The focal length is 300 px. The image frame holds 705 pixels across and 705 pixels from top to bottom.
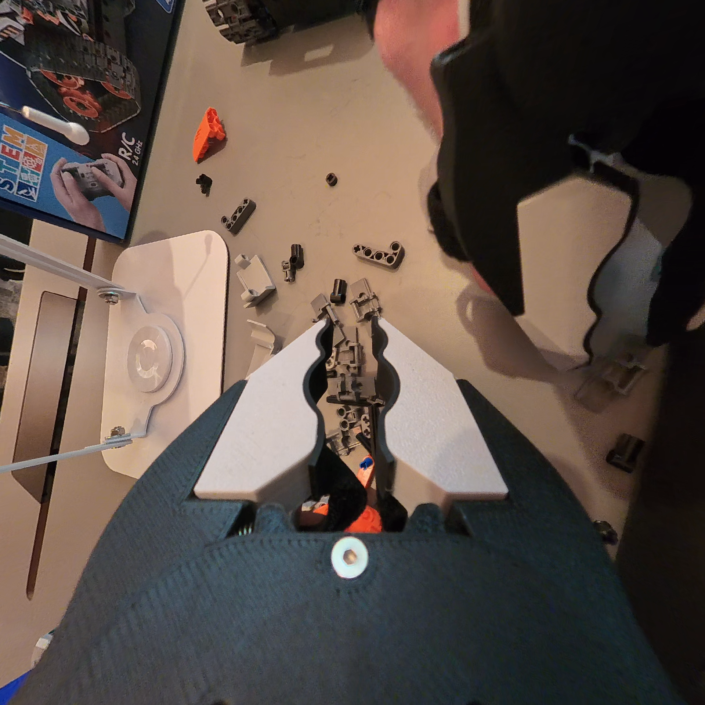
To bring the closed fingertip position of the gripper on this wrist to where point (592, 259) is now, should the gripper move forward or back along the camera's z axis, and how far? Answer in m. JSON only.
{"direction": "back", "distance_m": 0.070}

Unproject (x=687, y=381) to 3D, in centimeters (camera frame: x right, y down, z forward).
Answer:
(13.5, 1.2, 12.0)

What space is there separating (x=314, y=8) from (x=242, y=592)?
0.320 metres

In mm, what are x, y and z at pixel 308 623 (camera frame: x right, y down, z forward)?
(-6, 39, 42)

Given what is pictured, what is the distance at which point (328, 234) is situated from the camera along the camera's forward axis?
209 millimetres

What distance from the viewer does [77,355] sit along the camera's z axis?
1.127 ft

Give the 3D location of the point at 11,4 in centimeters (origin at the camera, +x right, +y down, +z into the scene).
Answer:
(-24.4, -24.8, 21.1)

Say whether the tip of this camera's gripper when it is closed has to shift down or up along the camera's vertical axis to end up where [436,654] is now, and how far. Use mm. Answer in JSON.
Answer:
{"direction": "down", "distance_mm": 56}

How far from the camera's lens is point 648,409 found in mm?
133

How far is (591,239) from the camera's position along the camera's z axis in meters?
0.077

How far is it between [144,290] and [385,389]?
0.965ft

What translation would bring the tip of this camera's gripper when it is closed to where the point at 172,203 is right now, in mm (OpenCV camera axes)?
(-174, -128, 134)

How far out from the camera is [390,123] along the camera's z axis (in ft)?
0.634

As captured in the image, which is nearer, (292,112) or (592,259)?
(592,259)

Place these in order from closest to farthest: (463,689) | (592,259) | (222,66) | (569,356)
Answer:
1. (463,689)
2. (592,259)
3. (569,356)
4. (222,66)

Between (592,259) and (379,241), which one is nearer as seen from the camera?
(592,259)

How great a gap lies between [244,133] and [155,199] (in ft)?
0.396

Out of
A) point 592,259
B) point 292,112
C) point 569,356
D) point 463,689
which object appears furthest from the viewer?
point 292,112

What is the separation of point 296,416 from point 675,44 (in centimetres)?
10.0

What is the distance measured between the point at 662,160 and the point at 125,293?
366 mm

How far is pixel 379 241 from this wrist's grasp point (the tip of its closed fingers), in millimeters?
72

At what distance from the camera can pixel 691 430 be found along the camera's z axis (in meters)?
0.116

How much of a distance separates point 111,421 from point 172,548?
32.6 cm

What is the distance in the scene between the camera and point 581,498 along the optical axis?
0.141m

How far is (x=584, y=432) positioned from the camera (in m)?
0.142

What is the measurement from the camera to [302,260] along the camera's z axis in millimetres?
215

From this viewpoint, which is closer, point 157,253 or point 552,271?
point 552,271
